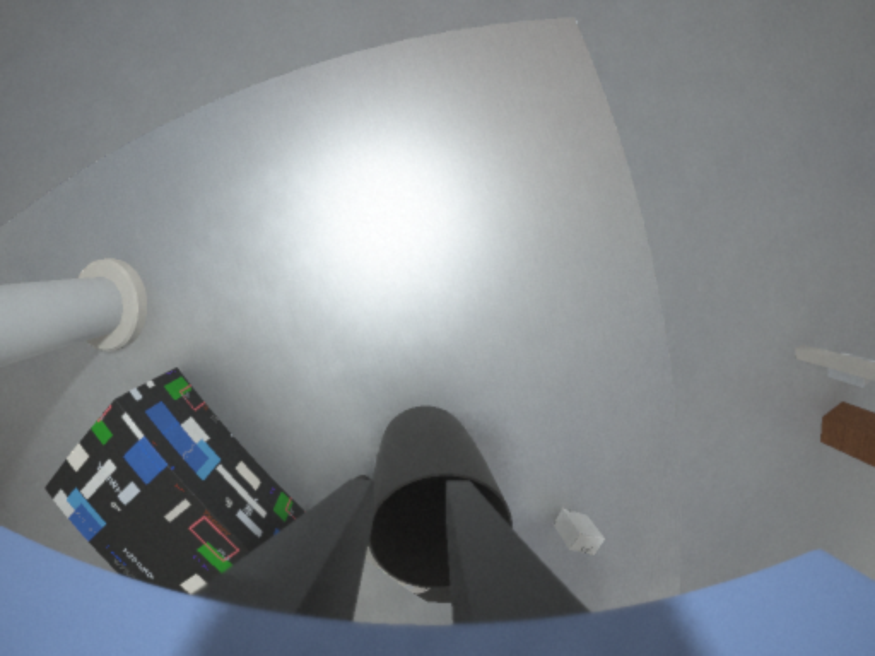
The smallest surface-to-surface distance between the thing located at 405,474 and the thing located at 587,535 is 124 millimeters.
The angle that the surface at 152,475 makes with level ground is 0°.
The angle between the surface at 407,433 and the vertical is 2°.
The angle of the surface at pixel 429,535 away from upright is 1°.
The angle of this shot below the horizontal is 80°.
